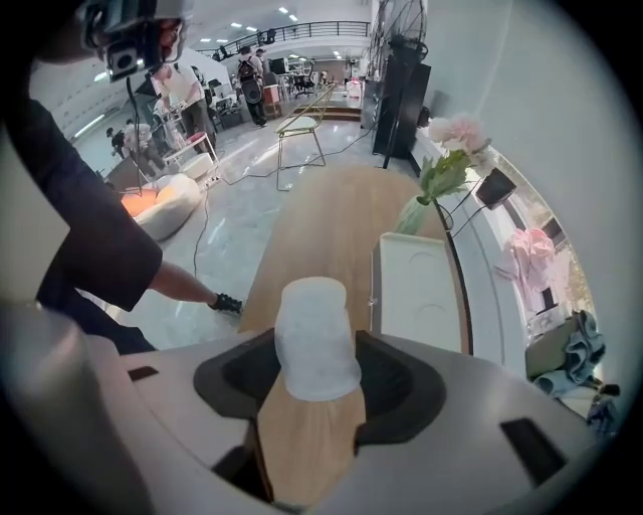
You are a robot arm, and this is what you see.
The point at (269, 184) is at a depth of 1300mm.
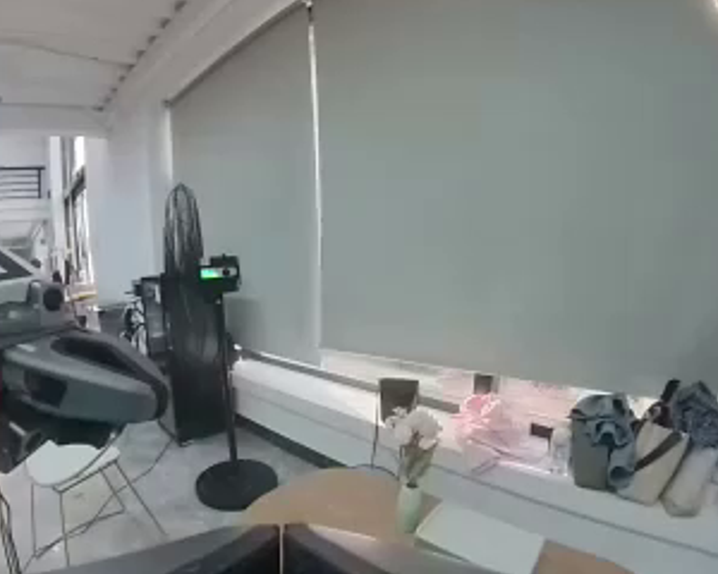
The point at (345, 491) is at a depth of 922mm.
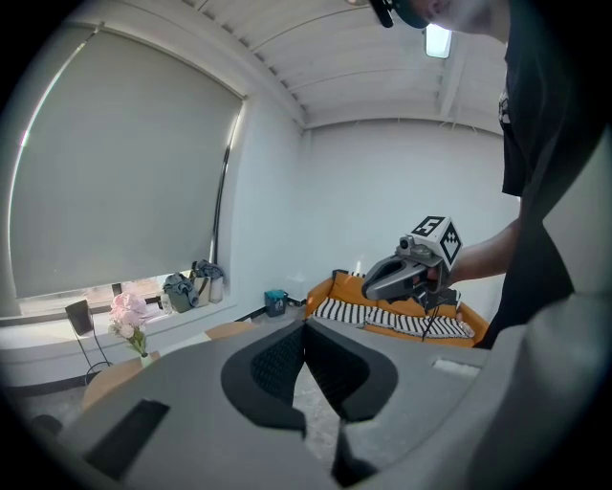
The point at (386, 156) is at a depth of 1550mm.
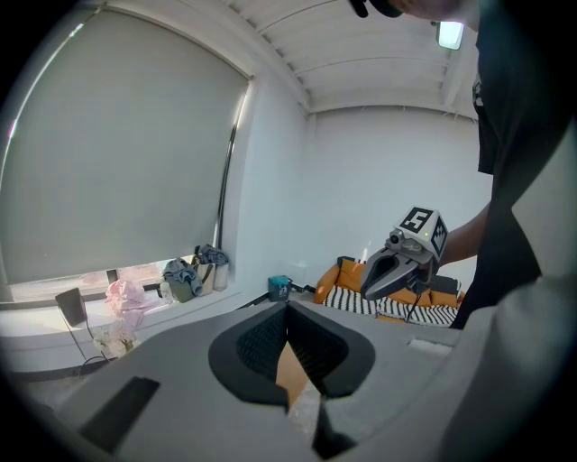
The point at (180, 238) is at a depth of 952mm.
